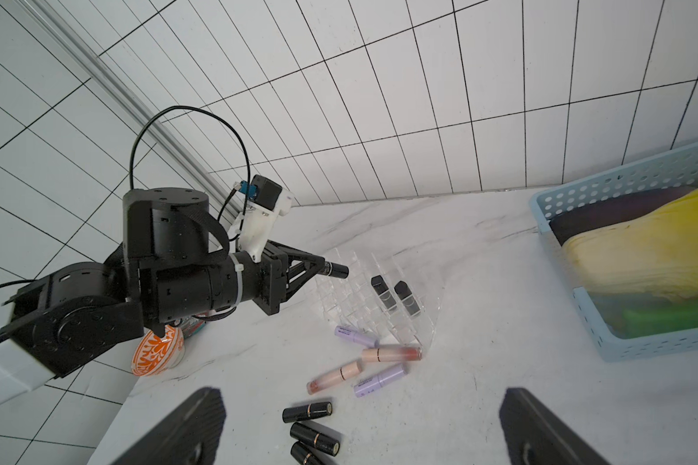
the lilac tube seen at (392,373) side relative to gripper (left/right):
right
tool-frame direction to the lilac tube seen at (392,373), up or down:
down
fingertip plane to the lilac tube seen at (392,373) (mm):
245
